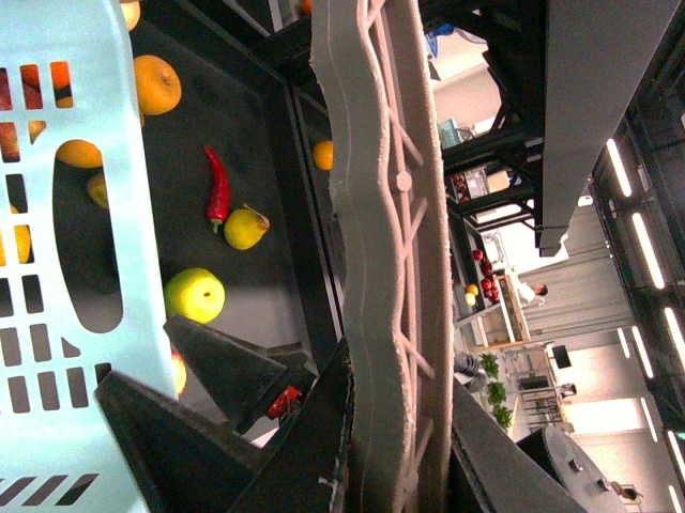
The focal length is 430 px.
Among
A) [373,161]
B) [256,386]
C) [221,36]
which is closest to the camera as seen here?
[373,161]

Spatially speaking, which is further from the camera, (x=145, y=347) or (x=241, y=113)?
(x=241, y=113)

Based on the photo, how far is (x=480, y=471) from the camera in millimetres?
60

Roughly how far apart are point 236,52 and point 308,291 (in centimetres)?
50.5

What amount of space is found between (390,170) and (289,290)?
826 millimetres

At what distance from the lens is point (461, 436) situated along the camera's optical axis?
6.6 cm

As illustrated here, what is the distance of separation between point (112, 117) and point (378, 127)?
0.217 m

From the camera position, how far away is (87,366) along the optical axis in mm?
231

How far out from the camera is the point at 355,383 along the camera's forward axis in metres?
0.066

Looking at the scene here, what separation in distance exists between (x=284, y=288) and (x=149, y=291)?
64.9 cm

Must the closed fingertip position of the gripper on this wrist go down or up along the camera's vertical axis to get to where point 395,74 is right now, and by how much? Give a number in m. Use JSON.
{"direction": "up", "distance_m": 0.053}

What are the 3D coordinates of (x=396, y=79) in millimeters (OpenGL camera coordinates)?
(9, 31, -72)

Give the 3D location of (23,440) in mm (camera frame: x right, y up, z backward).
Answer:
(-177, -100, -234)

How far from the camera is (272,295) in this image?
0.824 m

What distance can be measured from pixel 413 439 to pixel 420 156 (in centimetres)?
4.5

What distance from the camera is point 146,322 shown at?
0.221m

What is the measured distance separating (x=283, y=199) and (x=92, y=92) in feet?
2.379

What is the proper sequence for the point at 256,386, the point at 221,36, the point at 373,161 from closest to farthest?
1. the point at 373,161
2. the point at 256,386
3. the point at 221,36

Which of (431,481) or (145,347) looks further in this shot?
(145,347)

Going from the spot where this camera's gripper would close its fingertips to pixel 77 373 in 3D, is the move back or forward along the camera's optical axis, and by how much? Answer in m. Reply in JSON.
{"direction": "forward", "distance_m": 0.130}

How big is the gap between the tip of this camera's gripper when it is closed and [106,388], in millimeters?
95

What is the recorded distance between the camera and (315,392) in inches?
2.99

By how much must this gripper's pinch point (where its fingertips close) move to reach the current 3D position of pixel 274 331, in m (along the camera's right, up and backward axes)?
(-0.135, -0.112, -0.699)

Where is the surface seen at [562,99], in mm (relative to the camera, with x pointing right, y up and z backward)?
(275, 200, -527)

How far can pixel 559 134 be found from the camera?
0.641 meters

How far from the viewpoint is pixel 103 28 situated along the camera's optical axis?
22.4 cm

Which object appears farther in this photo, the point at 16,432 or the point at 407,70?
the point at 16,432
